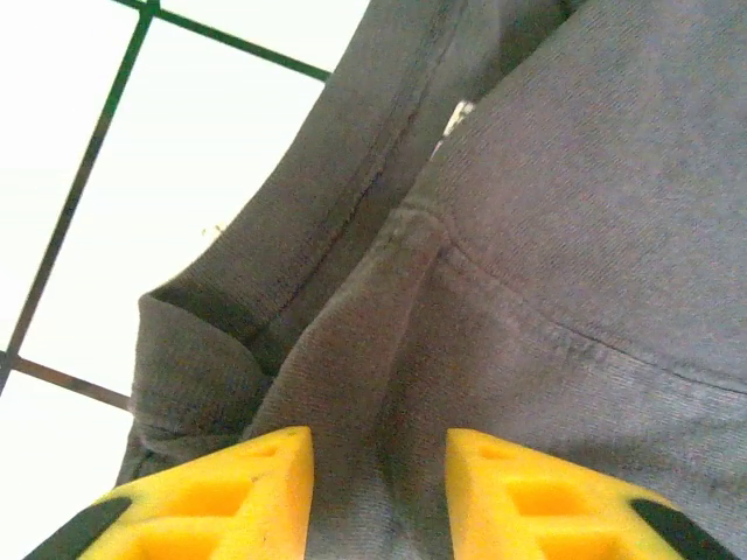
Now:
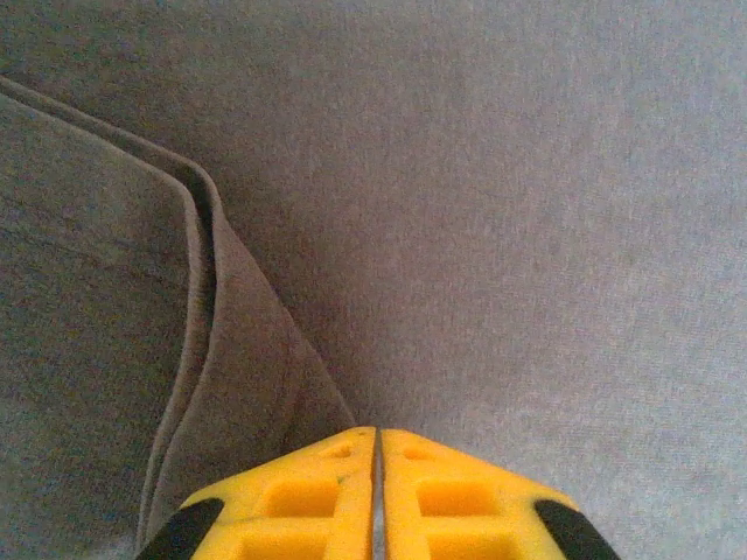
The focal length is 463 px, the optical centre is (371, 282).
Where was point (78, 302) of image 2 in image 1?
out of view
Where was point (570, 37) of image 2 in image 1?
out of view
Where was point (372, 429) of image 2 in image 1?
on the gripper
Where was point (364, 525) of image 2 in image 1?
on the gripper
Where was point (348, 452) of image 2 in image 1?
on the gripper
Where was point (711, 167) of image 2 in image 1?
out of view
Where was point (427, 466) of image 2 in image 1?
on the gripper
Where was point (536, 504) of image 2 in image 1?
on the gripper
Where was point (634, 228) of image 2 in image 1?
out of view
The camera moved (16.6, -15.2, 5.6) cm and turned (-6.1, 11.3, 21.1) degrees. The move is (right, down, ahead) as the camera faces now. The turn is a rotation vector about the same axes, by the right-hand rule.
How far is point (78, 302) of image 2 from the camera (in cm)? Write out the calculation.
Match in image 1: out of view, so can't triangulate
Depth ≈ 9.0 cm
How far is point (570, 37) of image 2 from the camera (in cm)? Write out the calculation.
Match in image 1: out of view, so can't triangulate
Depth ≈ 11.6 cm
